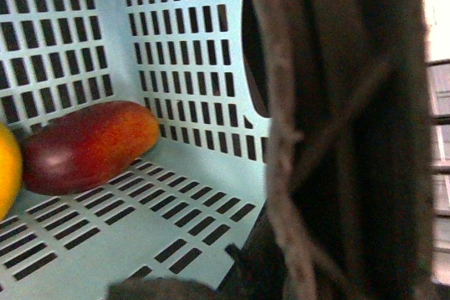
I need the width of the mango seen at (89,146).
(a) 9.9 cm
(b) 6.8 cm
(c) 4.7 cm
(b)
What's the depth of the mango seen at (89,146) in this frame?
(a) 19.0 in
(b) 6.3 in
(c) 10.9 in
(c)
